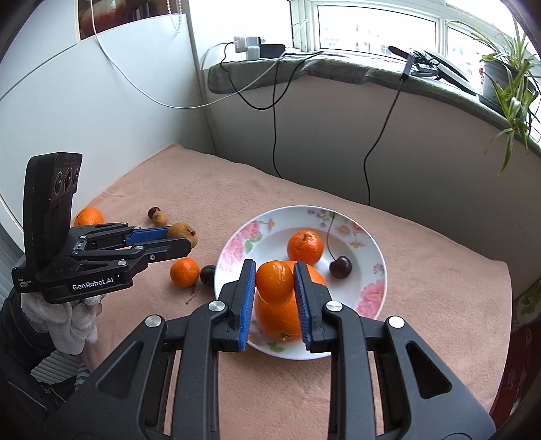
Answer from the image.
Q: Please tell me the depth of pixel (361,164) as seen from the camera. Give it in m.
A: 0.390 m
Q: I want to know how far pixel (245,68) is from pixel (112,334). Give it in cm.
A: 55.9 cm
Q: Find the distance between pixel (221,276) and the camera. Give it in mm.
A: 207 mm
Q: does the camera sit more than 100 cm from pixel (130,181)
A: no
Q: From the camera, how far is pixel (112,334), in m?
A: 0.173 m
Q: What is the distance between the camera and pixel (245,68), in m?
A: 0.397 m
